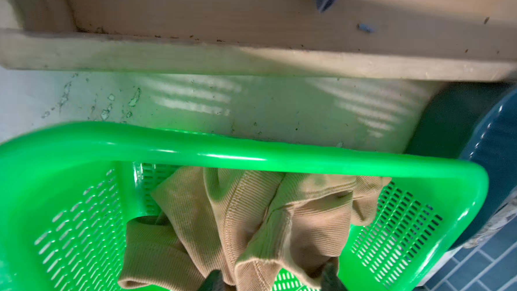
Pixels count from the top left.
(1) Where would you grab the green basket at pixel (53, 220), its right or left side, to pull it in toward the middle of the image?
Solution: right
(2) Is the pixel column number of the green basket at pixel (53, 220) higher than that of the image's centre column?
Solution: no
